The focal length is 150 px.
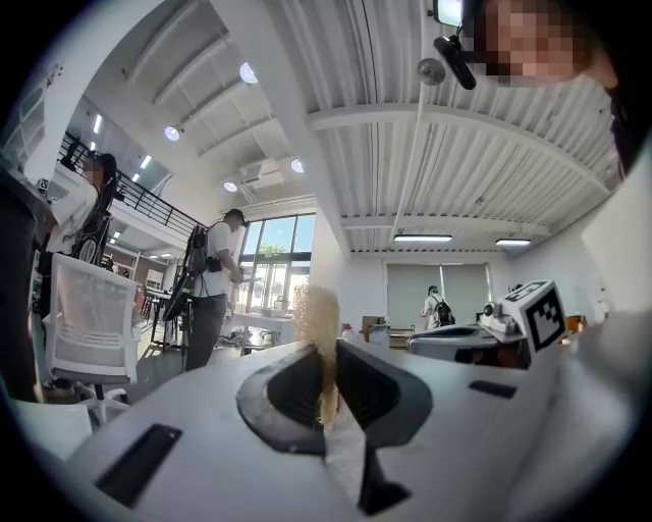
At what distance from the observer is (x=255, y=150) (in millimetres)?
4230

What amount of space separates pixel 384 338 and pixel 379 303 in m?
1.013

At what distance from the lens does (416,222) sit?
2.629 metres

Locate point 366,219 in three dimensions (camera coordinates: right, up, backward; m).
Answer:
(0.753, 0.795, -2.864)

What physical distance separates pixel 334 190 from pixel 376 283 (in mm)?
2947

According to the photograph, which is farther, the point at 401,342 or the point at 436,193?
the point at 401,342

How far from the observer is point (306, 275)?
16.608 ft

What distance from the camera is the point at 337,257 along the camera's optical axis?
4.722m

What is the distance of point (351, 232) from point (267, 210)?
4.057 metres

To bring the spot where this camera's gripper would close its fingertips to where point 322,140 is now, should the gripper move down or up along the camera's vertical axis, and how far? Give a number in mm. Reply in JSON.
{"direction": "up", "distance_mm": 1442}

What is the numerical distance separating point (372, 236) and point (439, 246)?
2.028 meters

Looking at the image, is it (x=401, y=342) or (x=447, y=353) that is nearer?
(x=447, y=353)

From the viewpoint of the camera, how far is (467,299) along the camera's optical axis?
11.289 ft

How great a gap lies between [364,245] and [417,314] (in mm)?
2460

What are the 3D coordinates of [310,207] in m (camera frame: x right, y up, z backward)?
(-0.656, 2.005, -5.558)

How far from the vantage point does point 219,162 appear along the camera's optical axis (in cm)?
445.0

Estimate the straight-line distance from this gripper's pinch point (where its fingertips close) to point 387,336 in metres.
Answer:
3.955

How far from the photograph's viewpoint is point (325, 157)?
1729 mm

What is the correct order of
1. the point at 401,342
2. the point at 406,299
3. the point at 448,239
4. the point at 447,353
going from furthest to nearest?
the point at 406,299, the point at 401,342, the point at 448,239, the point at 447,353

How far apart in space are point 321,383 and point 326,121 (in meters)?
1.692

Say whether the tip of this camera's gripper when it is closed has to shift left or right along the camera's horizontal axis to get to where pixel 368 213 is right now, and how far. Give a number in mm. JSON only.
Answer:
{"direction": "right", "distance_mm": 778}

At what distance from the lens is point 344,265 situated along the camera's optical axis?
4.595m

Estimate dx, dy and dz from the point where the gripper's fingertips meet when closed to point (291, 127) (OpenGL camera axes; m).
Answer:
(-0.335, 1.269, -1.008)

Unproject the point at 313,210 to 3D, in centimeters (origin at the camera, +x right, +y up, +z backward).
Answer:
(-54.5, 190.7, -563.4)

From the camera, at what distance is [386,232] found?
3434mm

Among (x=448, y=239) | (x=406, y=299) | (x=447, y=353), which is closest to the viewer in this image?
(x=447, y=353)

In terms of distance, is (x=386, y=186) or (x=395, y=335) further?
(x=395, y=335)
